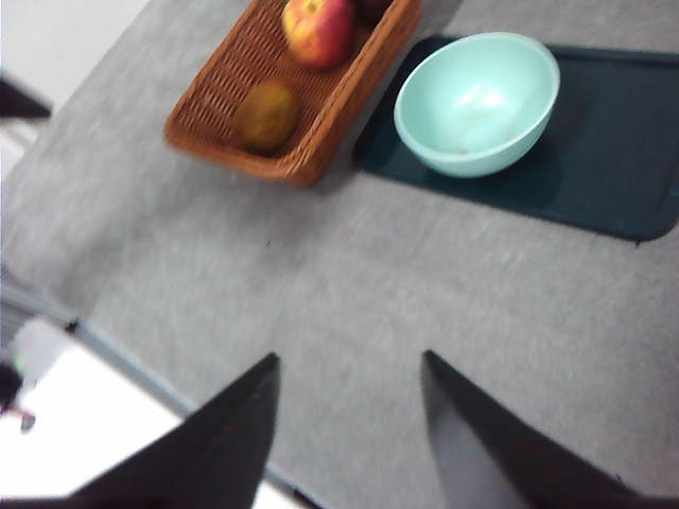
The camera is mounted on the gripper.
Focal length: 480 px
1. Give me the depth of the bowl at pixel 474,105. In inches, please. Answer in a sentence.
As far as I can tell, the bowl at pixel 474,105 is 16.5 in from the camera.
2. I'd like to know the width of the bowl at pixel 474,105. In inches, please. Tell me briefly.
The bowl at pixel 474,105 measures 4.8 in across.
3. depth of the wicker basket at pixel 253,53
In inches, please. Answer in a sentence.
The camera is separated from the wicker basket at pixel 253,53 by 21.0 in.
